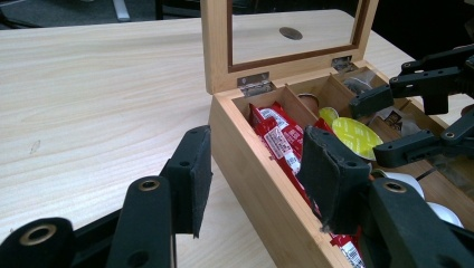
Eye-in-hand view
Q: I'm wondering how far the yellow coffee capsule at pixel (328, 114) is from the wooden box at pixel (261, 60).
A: Straight line: 3.8 in.
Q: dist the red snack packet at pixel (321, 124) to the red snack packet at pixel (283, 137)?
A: About 1.8 in.
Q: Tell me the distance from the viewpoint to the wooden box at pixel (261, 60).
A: Close to 9.6 in.
